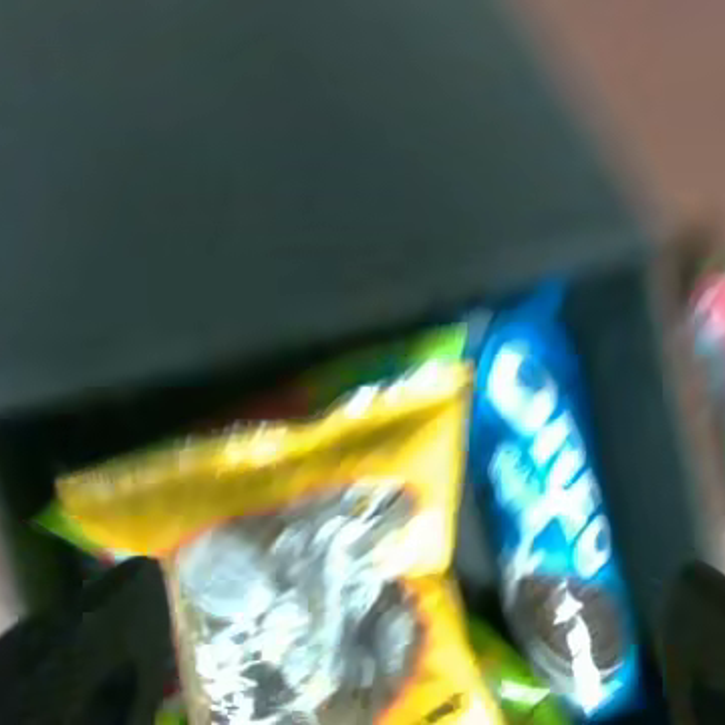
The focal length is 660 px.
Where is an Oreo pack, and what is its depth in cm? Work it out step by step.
Pixel: (554, 502)
Opposite edges: (482, 519), (602, 494)
Size in the image = sqrt((602 - 482)^2 + (519 - 494)^2) = 123 px
True size: about 4.6 cm
Depth = focal length * true size / size in the image = 660 * 4.6 / 123 = 24.7 cm
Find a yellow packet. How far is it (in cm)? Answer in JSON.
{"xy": [305, 585], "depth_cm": 19.1}
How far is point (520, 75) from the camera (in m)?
0.238
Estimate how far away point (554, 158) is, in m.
0.222
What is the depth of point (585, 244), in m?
0.206
